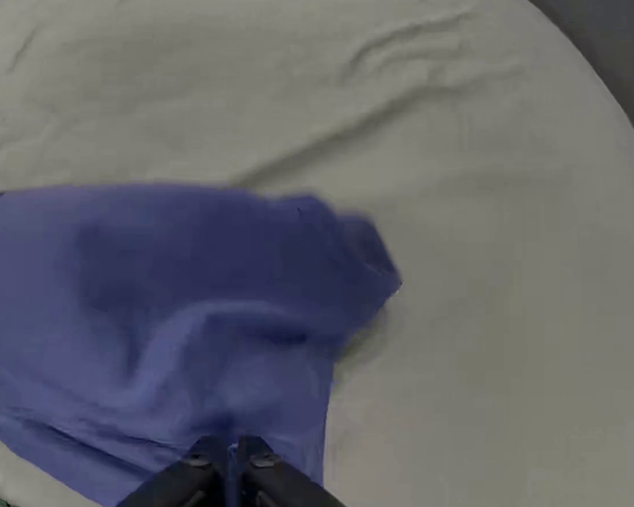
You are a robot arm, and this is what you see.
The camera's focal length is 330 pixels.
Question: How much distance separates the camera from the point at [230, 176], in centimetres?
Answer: 21.5 cm

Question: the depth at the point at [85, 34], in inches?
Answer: 12.4 in

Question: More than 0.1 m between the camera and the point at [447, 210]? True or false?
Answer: true

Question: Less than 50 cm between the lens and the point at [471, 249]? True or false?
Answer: true

